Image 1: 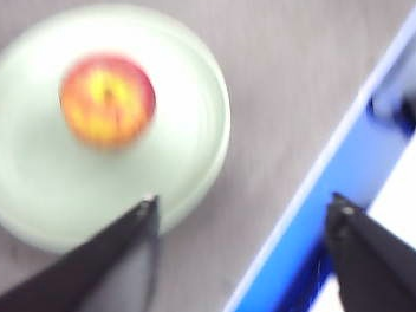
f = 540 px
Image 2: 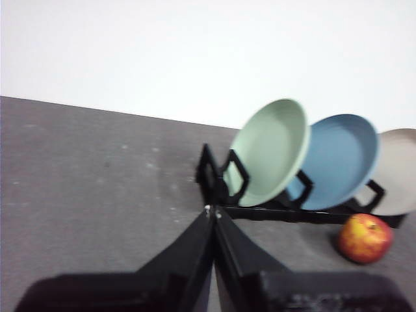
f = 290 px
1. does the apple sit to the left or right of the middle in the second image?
right
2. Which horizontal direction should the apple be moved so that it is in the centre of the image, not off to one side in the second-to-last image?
right
